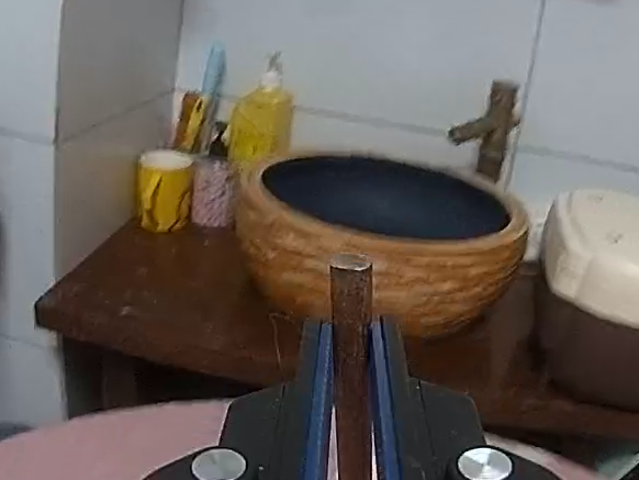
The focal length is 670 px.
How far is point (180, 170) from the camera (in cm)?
100.1
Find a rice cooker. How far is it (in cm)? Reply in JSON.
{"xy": [637, 297], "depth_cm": 63.8}
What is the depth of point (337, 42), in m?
1.09
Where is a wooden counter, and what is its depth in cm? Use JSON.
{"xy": [176, 308], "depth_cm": 79.9}
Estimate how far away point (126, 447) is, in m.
0.54
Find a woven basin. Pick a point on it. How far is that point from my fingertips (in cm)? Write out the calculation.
Where the fingertips would meet: at (350, 340), depth ~ 13.1 cm
Woven basin: at (384, 242), depth ~ 71.8 cm
Forward = object depth - fingertip depth = 71.8 - 13.1 = 58.7 cm
Right of the fingertips ~ 3.5 cm
Down from the fingertips ~ 4.8 cm
Total distance = sqrt(forward**2 + right**2 + down**2) = sqrt(58.7**2 + 3.5**2 + 4.8**2) = 59.0 cm
